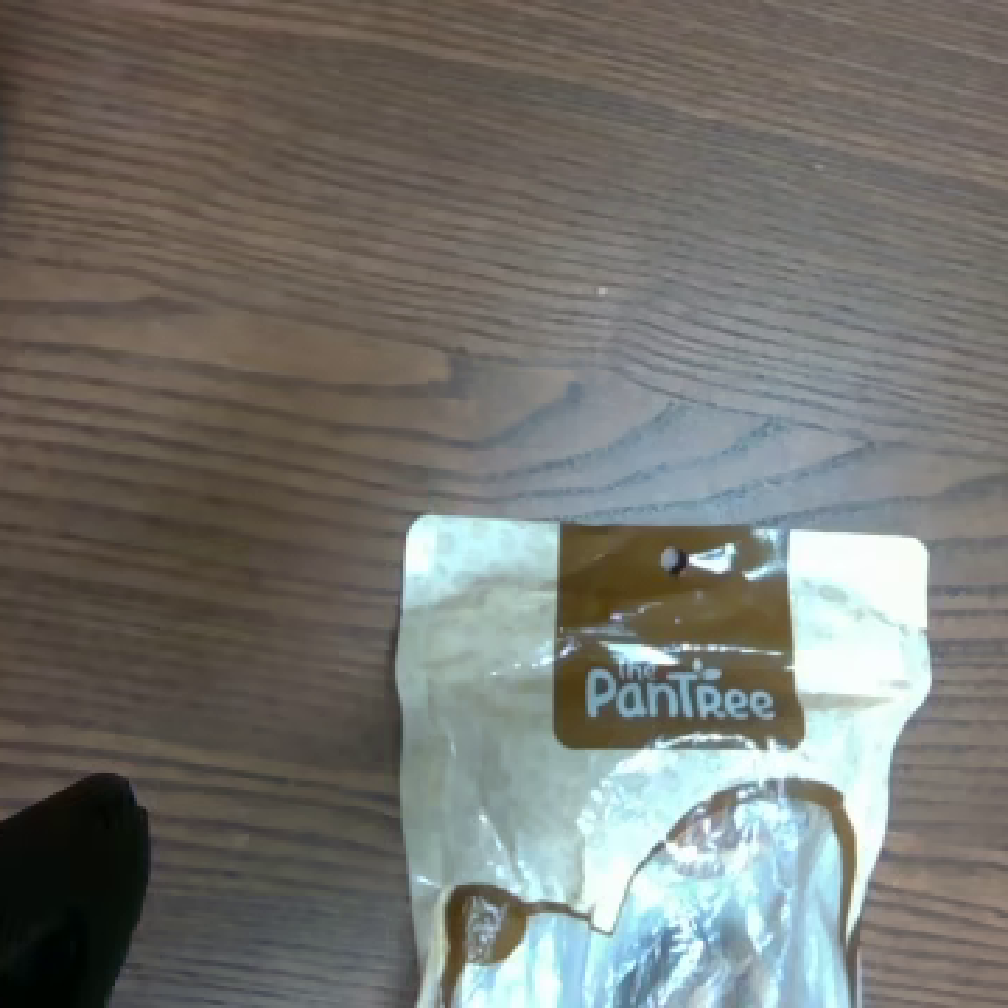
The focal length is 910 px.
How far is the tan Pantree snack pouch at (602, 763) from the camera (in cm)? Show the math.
Physical size ≈ 14.0 cm
Edge pixels: (404, 763), (889, 763)
Size in pixels = 889 - 404 = 485 px
Depth = focal length × physical size / size in pixels = 910 × 14.0 / 485 = 26.3 cm
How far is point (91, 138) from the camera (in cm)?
25.4
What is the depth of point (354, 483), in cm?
26.1
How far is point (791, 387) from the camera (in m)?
0.282
